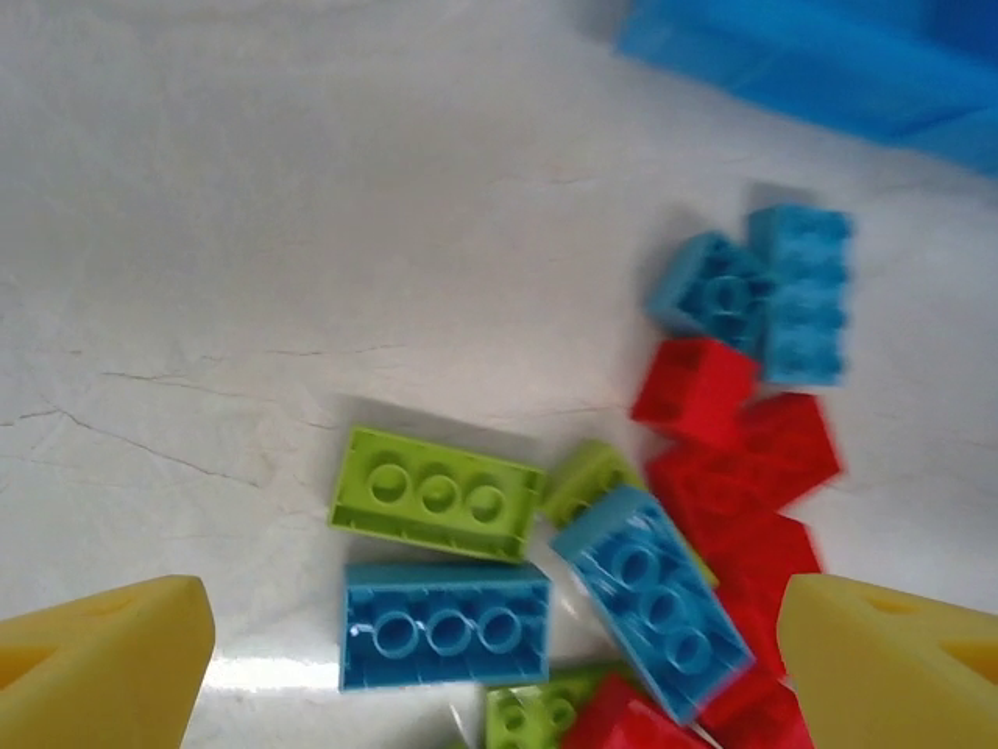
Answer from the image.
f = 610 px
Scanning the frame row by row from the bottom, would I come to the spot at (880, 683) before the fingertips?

Yes.

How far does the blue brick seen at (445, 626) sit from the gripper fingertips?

The blue brick seen at (445, 626) is 10.5 centimeters away.

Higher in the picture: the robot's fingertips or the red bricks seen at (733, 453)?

In the picture, the red bricks seen at (733, 453) appears higher than the robot's fingertips.

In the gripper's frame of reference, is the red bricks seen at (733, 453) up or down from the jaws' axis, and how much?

For the arm to point straight at the red bricks seen at (733, 453), its up/down shift in the end effector's frame is 4.3 centimeters down.

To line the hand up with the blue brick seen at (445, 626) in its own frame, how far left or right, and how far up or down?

Aligning the claw with the blue brick seen at (445, 626) in the tool frame takes 1.4 centimeters left and 7.9 centimeters down.

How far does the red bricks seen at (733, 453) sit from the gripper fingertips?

The red bricks seen at (733, 453) is 14.3 centimeters away.

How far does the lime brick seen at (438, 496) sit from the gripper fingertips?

The lime brick seen at (438, 496) is 10.4 centimeters away.

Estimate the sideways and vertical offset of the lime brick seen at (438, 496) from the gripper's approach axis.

The alignment correction needed for the lime brick seen at (438, 496) in the gripper's frame is 1.7 centimeters left and 4.8 centimeters down.

